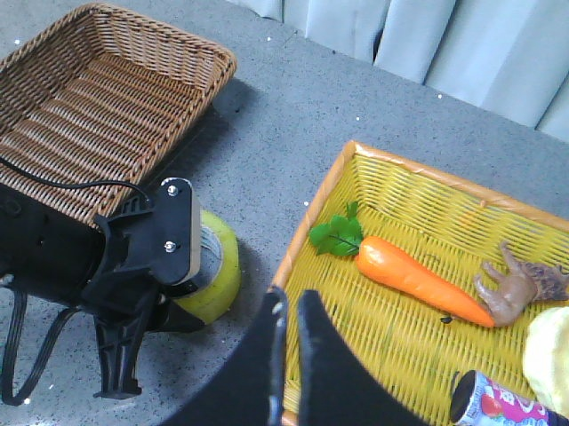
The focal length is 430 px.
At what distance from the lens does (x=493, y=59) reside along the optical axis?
558 millimetres

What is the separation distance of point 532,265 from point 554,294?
32 millimetres

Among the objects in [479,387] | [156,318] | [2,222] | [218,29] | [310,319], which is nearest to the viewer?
[310,319]

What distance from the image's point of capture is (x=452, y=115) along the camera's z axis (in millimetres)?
604

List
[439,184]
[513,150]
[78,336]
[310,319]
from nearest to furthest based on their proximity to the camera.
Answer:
[310,319] → [78,336] → [439,184] → [513,150]

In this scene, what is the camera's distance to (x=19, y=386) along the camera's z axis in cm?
37.7

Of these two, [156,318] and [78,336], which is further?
[78,336]

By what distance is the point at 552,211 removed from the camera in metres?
0.520

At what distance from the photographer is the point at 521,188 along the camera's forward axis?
537mm

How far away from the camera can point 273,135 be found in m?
0.563

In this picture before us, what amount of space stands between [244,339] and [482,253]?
43.7 centimetres

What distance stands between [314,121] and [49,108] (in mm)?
332

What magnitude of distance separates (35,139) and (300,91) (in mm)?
338

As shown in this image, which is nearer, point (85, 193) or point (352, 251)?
point (352, 251)

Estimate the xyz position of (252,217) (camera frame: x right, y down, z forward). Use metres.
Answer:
(-0.040, 0.016, 0.490)

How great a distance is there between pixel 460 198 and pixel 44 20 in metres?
0.642

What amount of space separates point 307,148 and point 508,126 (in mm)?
282

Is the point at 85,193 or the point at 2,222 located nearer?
the point at 2,222

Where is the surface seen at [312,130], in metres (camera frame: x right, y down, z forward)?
(0.033, -0.097, 0.572)

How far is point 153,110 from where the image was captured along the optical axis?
0.552 metres

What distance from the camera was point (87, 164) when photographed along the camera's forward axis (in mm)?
499

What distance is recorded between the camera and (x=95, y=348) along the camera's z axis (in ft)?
1.310

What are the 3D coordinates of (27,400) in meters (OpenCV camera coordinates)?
(-0.221, 0.167, 0.371)
